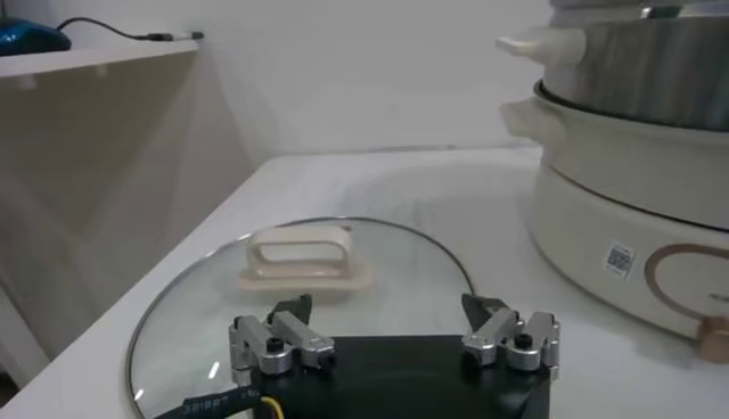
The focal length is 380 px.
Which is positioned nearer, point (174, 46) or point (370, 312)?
point (370, 312)

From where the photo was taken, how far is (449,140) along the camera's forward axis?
0.649 metres

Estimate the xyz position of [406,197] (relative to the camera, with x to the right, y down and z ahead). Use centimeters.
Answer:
(5.0, -2.1, 49.7)

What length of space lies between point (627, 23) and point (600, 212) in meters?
0.121

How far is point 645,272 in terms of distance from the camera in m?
0.248

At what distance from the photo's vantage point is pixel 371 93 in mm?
632

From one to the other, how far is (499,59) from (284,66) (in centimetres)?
35.1

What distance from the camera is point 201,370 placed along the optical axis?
0.881 feet

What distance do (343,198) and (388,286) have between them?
202 millimetres

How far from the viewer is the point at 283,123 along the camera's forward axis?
0.675 m

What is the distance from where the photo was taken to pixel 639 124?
0.717 feet

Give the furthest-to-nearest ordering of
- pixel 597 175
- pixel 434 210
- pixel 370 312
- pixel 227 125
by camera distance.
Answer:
pixel 227 125 → pixel 434 210 → pixel 370 312 → pixel 597 175

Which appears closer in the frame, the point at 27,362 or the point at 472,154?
the point at 472,154

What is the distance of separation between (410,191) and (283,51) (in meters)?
0.330

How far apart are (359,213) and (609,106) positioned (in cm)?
29.1

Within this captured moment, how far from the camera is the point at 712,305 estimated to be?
0.227 meters

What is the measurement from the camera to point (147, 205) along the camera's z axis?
0.782m

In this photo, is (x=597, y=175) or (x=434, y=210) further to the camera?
(x=434, y=210)

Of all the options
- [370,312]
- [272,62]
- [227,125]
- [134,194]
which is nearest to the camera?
[370,312]

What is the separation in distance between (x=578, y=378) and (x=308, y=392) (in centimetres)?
19.3

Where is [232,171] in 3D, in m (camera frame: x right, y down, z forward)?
(-0.263, -0.081, 0.726)

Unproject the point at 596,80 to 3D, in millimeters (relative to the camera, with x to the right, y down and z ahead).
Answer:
(150, -87, 244)

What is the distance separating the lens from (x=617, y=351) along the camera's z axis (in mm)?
254
